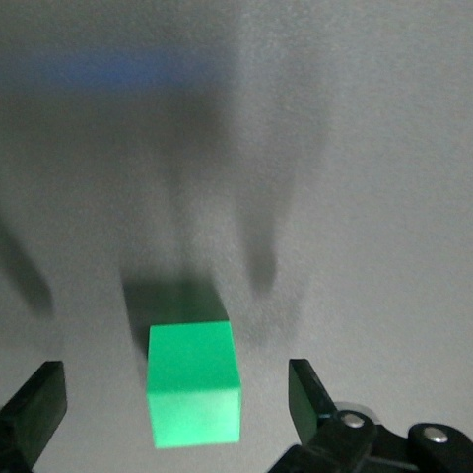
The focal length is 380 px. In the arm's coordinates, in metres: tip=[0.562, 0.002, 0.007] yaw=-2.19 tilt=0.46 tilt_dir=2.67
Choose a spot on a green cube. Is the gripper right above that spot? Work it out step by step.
Green cube: at (193, 379)
Where the gripper would land: (178, 385)
Gap right in the picture ~ 0.006 m
Gap up in the picture ~ 0.023 m
Picture right, in the arm's axes = (cos(yaw), sin(yaw)) = (cos(-2.19), sin(-2.19)) = (-0.580, -0.814)
Picture up, in the arm's axes = (-sin(yaw), cos(yaw)) = (0.814, -0.580)
Move = gap right * picture right + gap up * picture up = 0.006 * (-0.580, -0.814) + 0.023 * (0.814, -0.580) = (0.015, -0.018) m
Goal = tip + move = (0.562, 0.002) + (0.015, -0.018) = (0.577, -0.016) m
Distance to move = sqrt(0.015**2 + (-0.018)**2) = 0.023 m
Lined up (within 0.02 m)? 0.023 >= 0.02, so no
